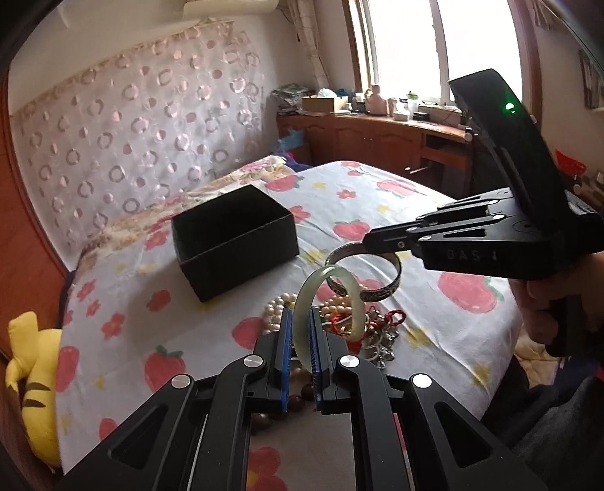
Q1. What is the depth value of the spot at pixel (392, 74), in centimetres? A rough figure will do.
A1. 147 centimetres

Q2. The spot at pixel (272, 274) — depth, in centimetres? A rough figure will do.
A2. 26 centimetres

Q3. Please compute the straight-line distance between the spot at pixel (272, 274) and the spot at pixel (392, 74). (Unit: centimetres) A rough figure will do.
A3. 207 centimetres

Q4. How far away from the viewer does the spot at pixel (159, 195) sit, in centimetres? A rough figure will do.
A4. 177 centimetres

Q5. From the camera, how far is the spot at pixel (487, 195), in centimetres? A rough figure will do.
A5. 14 centimetres

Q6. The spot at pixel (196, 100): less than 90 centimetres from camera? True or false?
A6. False

